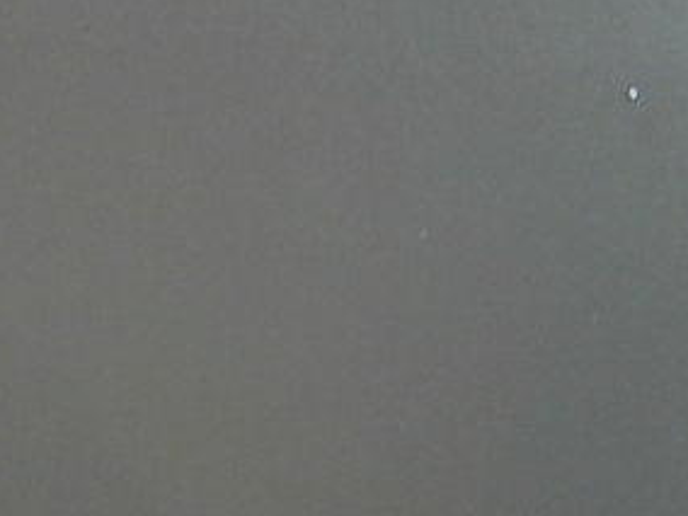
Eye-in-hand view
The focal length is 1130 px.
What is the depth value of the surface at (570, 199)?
Roughly 30.3 centimeters.
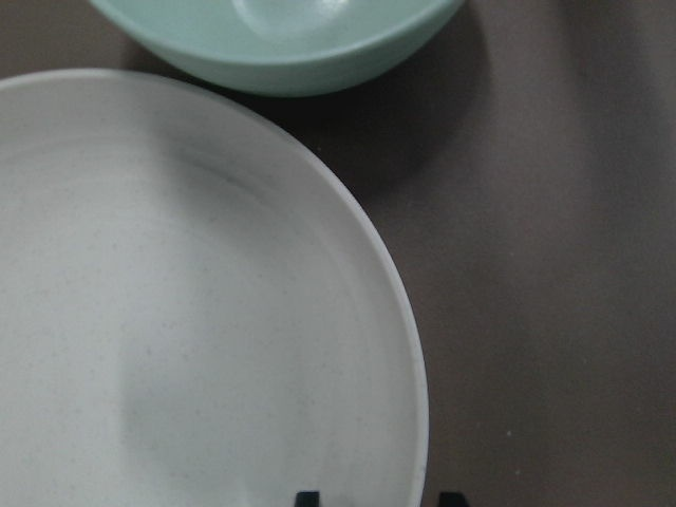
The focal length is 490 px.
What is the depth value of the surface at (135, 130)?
Roughly 17.2 centimeters.
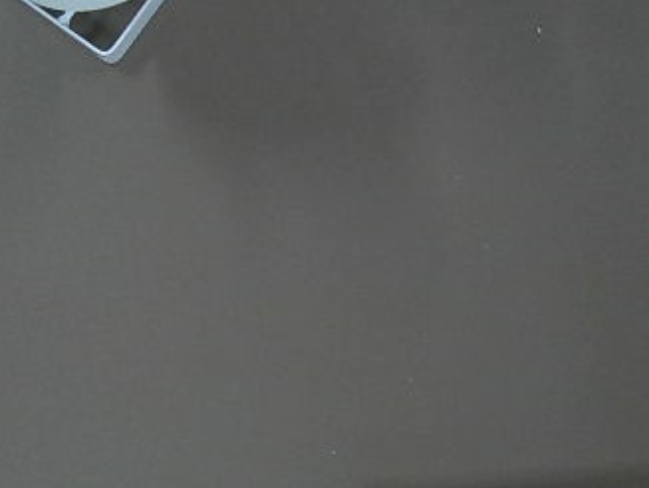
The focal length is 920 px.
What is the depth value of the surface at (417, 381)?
Roughly 39.7 centimeters.
